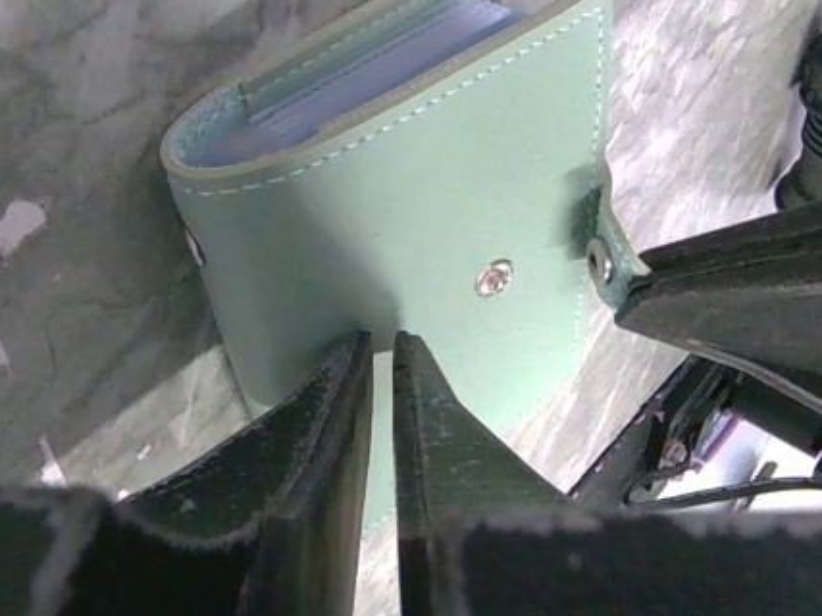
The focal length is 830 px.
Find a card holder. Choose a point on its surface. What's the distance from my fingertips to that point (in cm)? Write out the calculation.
Where the fingertips would meet: pixel (377, 347), depth ≈ 14.9 cm
Card holder: pixel (405, 224), depth ≈ 13.3 cm
Ahead = object depth − fingertip depth = 13.3 − 14.9 = -1.6 cm
Right of the fingertips ≈ 0.5 cm
Down from the fingertips ≈ -2.2 cm
Total distance = √(ahead² + right² + down²) = √((-1.6)² + 0.5² + (-2.2)²) = 2.8 cm
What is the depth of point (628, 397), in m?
0.381
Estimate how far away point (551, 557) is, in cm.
3.3
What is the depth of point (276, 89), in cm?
12.9
